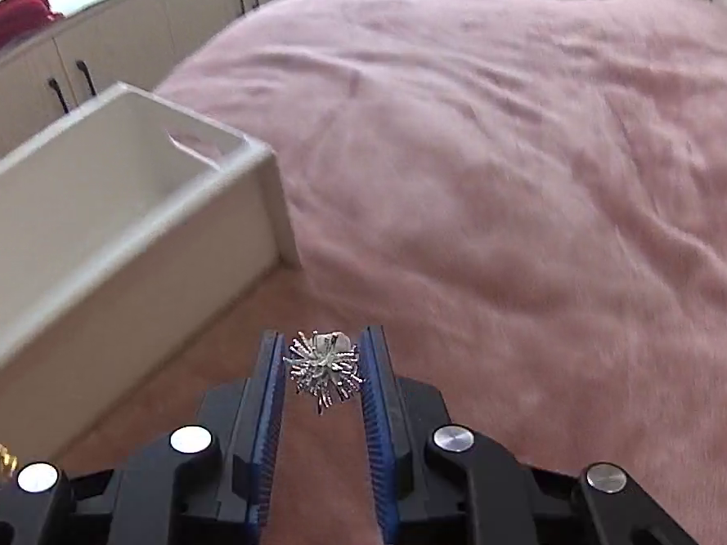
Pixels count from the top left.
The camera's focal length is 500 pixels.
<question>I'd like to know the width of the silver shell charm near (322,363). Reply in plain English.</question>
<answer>The silver shell charm near (322,363) measures 0.016 m across.</answer>
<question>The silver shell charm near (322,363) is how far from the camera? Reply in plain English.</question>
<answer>The silver shell charm near (322,363) appears at a camera distance of 0.114 m.</answer>
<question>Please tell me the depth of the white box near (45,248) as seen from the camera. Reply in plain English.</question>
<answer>The distance between the lens and the white box near (45,248) is 0.362 m.</answer>
